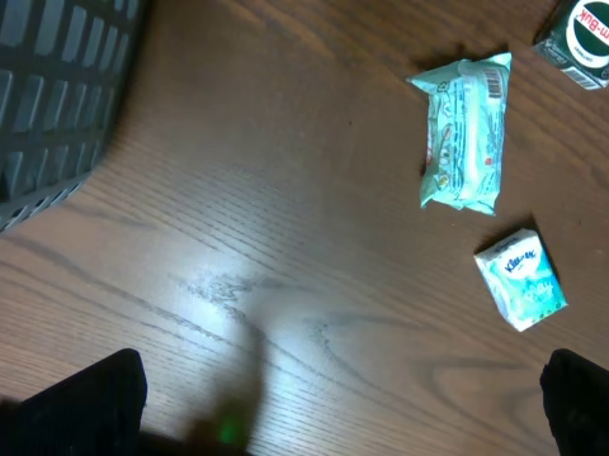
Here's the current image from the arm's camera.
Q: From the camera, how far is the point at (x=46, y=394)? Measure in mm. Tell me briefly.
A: About 76 mm from the camera.
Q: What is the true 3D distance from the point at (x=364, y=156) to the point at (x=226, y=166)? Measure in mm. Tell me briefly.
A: Roughly 113 mm in a straight line.
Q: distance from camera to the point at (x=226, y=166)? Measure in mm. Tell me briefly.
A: Roughly 341 mm from the viewpoint.
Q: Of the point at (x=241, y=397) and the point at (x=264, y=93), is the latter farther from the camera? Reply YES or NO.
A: NO.
